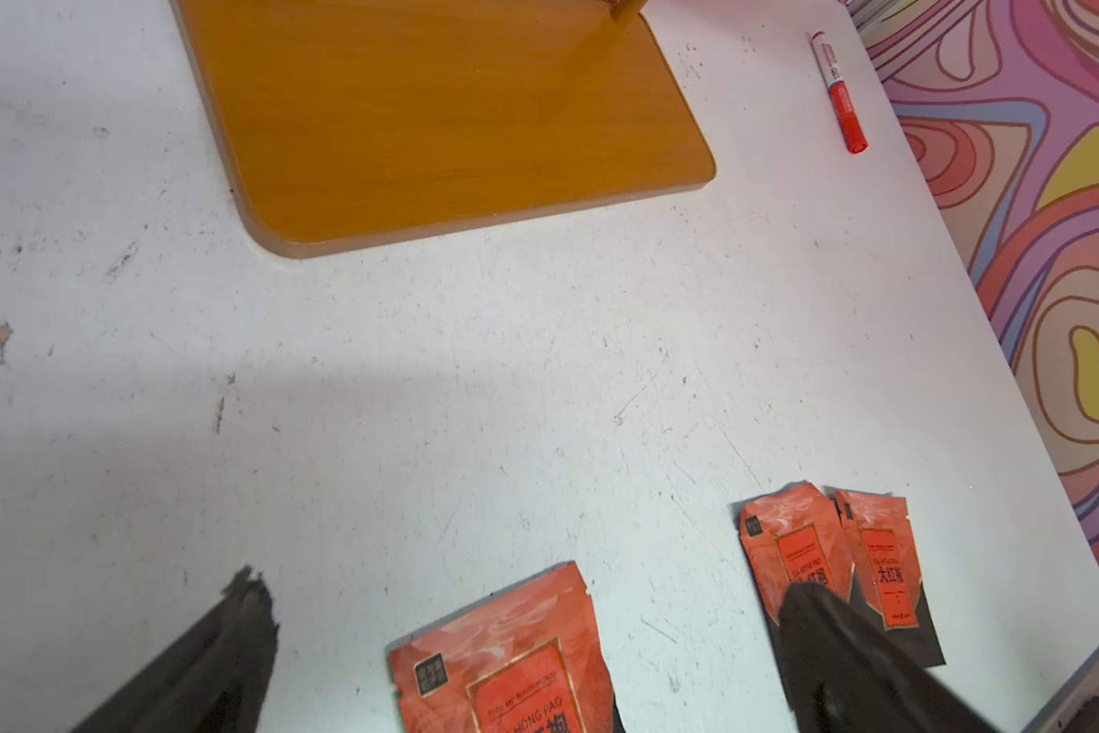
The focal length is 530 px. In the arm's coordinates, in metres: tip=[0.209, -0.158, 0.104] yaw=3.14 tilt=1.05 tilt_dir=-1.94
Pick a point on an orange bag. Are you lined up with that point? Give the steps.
Orange bag: pixel (510, 710)
Where the gripper would land if lowered straight down: (367, 608)
Gap right in the image ≈ 0.051 m
Gap up in the image ≈ -0.029 m
Image right, in the arm's axes = (cos(yaw), sin(yaw)) = (cos(3.14), sin(3.14)) = (-1.000, 0.002)
Image up, in the arm's axes = (-sin(yaw), cos(yaw)) = (-0.002, -1.000)
Move = gap right × image right + gap up × image up = 0.051 × (-1.000, 0.002) + (-0.029) × (-0.002, -1.000) = (-0.051, 0.029) m
New position = tip + move = (0.209, -0.158) + (-0.051, 0.029) = (0.158, -0.129) m
Length of the move = √((-0.051)² + 0.029²) = 0.059 m
Lined up (within 0.02 m)? 0.059 ≥ 0.02, so no
